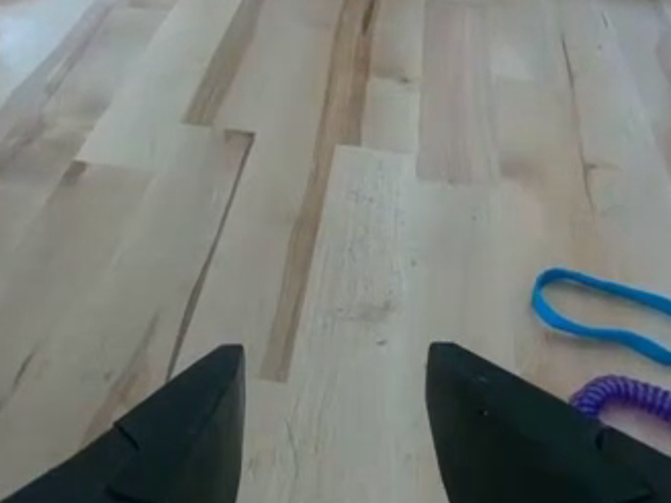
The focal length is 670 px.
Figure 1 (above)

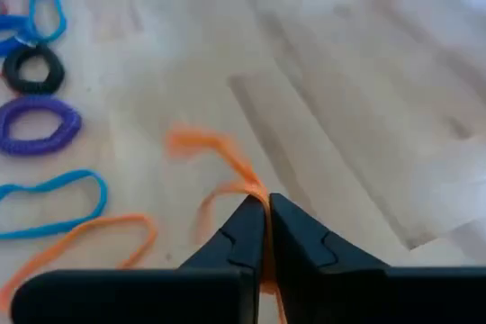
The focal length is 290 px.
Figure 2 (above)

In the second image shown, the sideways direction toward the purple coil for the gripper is left.
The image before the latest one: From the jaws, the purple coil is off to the right as seen in the photo.
